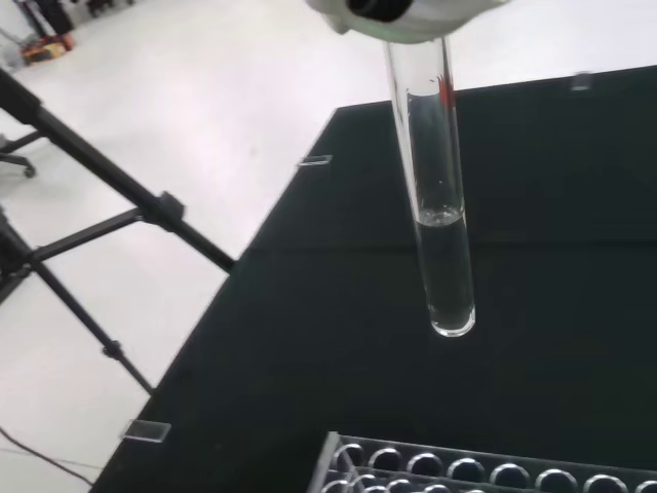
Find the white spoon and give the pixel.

I don't see any white spoon in this image.

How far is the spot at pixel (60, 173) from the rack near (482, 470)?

About 9 ft, straight-line.

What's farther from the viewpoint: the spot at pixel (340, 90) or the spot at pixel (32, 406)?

That would be the spot at pixel (340, 90).

